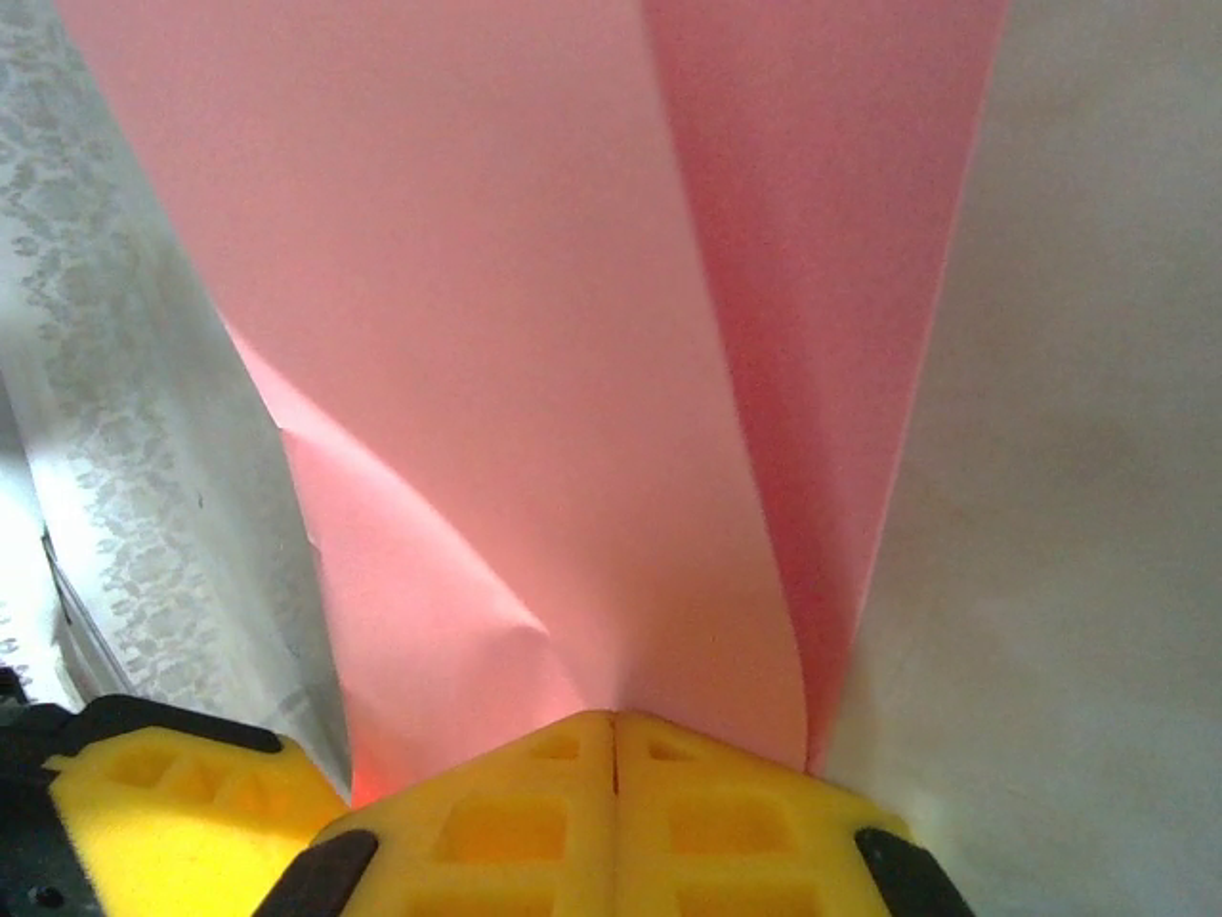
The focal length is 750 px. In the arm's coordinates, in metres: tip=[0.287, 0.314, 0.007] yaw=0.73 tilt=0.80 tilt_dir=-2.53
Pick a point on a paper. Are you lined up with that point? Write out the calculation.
Paper: at (516, 344)
Where the gripper would land, going straight down: (616, 750)
Offset right in the picture ≈ -0.014 m
Offset up in the picture ≈ 0.049 m
Picture right, in the arm's axes = (cos(yaw), sin(yaw)) = (cos(0.73), sin(0.73)) = (0.745, 0.667)
Picture up, in the arm's axes = (-sin(yaw), cos(yaw)) = (-0.667, 0.745)
Move = offset right * picture right + offset up * picture up = -0.014 * (0.745, 0.667) + 0.049 * (-0.667, 0.745) = (-0.043, 0.027) m
Target = tip + move = (0.287, 0.314) + (-0.043, 0.027) = (0.244, 0.341) m
Length of the move = sqrt((-0.043)^2 + 0.027^2) = 0.051 m
Lined up (within 0.02 m)? 0.051 >= 0.02, so no
